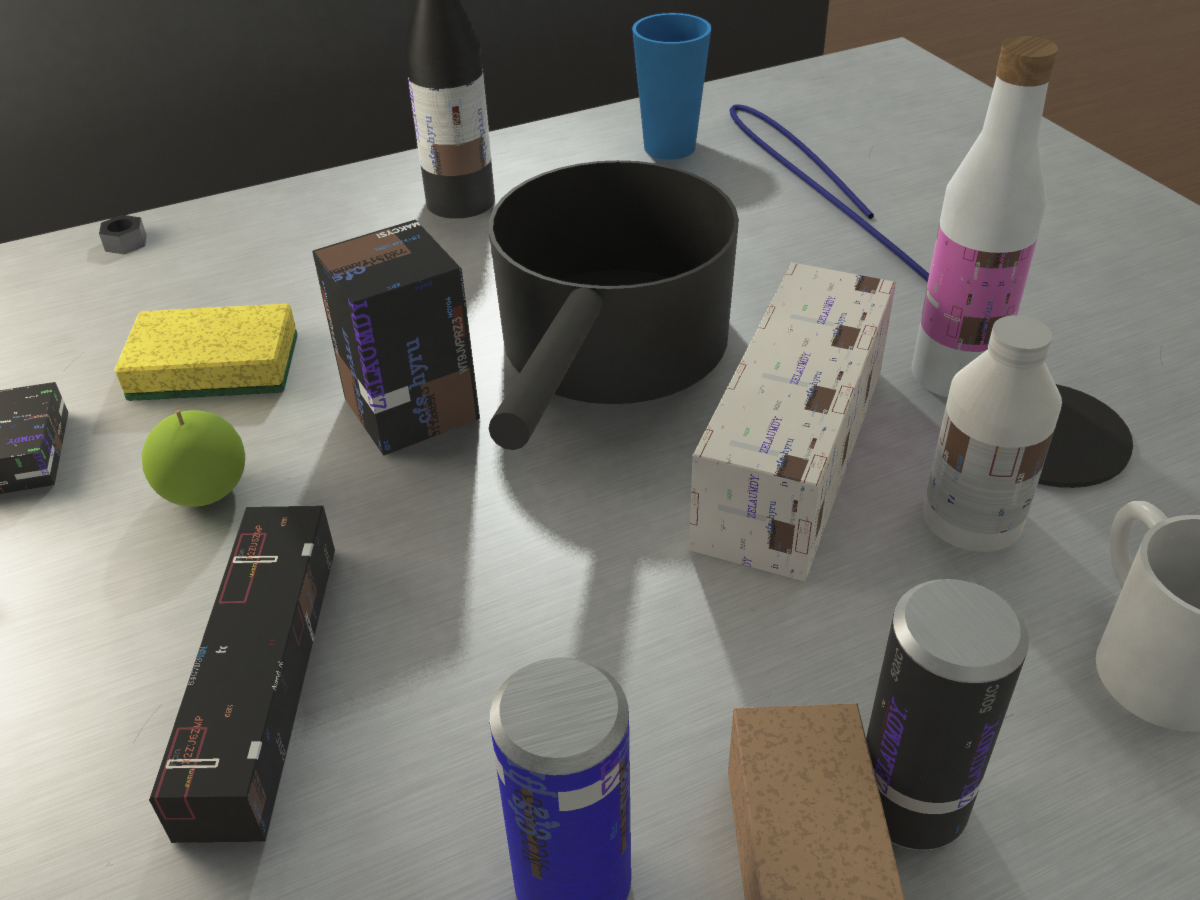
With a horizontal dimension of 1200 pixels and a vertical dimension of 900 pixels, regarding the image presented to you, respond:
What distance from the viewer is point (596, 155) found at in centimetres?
105.1

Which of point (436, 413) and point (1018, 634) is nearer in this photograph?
point (1018, 634)

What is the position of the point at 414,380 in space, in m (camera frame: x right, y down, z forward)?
(-0.117, -0.044, 0.722)

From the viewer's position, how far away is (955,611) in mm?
463

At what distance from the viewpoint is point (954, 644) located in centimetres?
45.0

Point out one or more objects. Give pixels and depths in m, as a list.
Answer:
- bottle [988,221]: 0.686 m

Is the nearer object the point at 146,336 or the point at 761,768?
the point at 761,768

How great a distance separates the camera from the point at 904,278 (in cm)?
88.6

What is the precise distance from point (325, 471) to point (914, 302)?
1.475 ft

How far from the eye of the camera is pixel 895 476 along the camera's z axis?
0.719m

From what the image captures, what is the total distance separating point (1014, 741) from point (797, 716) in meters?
0.129

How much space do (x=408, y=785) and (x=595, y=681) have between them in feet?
0.556

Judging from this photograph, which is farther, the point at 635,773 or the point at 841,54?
the point at 841,54

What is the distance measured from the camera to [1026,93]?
2.122ft

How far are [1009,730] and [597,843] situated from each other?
9.50 inches

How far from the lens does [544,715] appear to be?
1.411 ft

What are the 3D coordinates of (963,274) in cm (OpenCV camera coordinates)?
(22.7, -11.0, 71.5)

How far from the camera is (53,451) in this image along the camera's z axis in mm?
740
